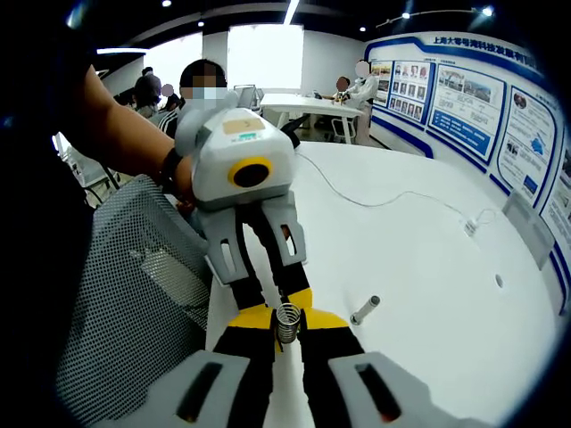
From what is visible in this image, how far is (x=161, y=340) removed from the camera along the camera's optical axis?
139mm

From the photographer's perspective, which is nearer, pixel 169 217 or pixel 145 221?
pixel 145 221

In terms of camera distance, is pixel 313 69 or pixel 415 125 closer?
pixel 415 125

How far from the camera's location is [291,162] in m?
0.12

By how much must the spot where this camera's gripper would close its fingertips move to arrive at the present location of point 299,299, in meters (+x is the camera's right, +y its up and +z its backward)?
(0.004, 0.002, -0.009)

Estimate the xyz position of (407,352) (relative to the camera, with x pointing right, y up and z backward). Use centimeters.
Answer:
(14.9, -16.7, -15.7)

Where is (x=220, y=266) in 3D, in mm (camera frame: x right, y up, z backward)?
(-50, -34, -129)

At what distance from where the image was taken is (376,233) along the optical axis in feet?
1.05

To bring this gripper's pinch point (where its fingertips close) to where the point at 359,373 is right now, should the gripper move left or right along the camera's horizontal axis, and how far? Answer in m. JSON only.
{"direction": "right", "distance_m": 0.020}

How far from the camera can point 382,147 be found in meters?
3.28

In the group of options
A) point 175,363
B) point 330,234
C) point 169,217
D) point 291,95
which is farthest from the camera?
point 291,95

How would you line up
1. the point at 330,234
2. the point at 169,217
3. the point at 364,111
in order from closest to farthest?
1. the point at 169,217
2. the point at 330,234
3. the point at 364,111

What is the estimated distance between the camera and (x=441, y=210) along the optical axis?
39.3 cm

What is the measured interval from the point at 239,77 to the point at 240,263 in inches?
180.62

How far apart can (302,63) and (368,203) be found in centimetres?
440.5

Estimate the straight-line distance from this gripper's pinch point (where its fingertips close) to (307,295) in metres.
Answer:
0.02

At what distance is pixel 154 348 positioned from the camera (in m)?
0.13

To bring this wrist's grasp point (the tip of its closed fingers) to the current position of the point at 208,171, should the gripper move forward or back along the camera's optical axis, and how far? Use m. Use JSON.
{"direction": "back", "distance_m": 0.027}

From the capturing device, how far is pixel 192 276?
0.755 ft

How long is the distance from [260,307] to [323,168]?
44.9 cm

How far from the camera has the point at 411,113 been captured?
7.373 ft

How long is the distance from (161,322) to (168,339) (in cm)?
2.2

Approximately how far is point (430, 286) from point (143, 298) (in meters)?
0.40

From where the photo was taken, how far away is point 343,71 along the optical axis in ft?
10.60

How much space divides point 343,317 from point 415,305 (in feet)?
0.38

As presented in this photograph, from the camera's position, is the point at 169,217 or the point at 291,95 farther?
the point at 291,95

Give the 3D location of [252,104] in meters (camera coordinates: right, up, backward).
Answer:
(-0.600, 1.876, -2.605)
